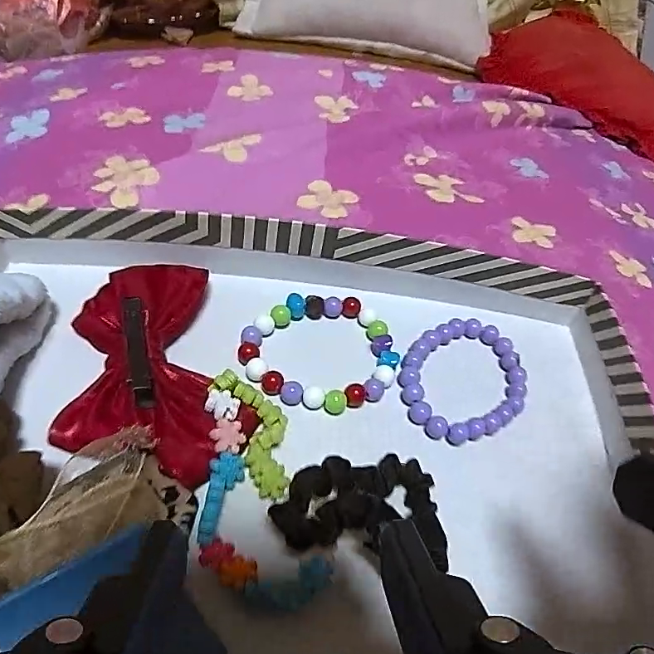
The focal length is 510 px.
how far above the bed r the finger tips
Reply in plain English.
I'd estimate 5.1cm.

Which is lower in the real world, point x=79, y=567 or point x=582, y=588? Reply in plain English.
Point x=582, y=588 is lower.

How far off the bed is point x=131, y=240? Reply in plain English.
Its height is 2.1cm.

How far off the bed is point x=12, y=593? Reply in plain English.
It's 3.5cm up.

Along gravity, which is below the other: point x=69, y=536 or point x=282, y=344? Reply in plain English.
It's point x=282, y=344.

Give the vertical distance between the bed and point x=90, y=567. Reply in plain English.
It's 3.4cm up.

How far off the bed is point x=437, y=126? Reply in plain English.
It's 1.6cm up.

